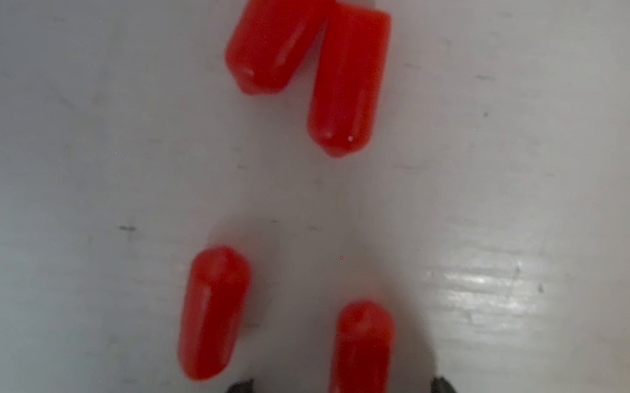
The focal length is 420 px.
What's the distance to the surface at x=420, y=105 from the camera position? Roughly is fine. 3 in
What's the distance to the surface at x=246, y=215 from the camera position? Roughly is fine. 3 in
What's the distance to the surface at x=620, y=294 from the camera position? Roughly is fine. 3 in
What's the distance to the surface at x=89, y=311 from the camera position? Roughly is fine. 4 in
What's the distance to the surface at x=328, y=133 from the camera position? Roughly is fine. 3 in
